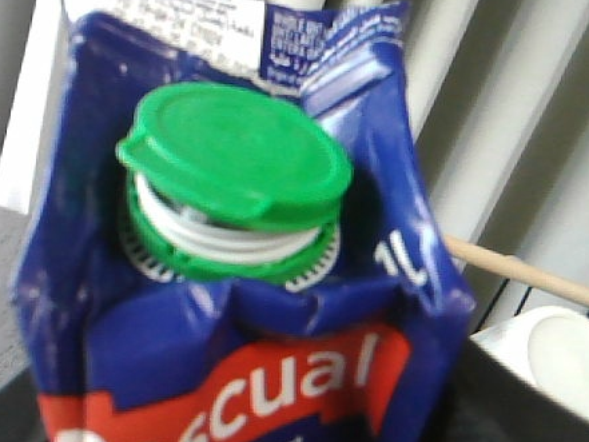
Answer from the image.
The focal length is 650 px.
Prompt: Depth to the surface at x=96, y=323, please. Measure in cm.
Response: 6.8 centimeters

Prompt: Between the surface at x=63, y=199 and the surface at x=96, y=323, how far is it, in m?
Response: 0.014 meters

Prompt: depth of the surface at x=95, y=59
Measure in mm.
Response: 83 millimeters

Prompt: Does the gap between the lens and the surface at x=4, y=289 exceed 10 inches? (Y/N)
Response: Y

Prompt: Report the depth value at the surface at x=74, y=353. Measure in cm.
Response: 6.7 centimeters

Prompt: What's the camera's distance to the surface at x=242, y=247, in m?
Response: 0.074 meters

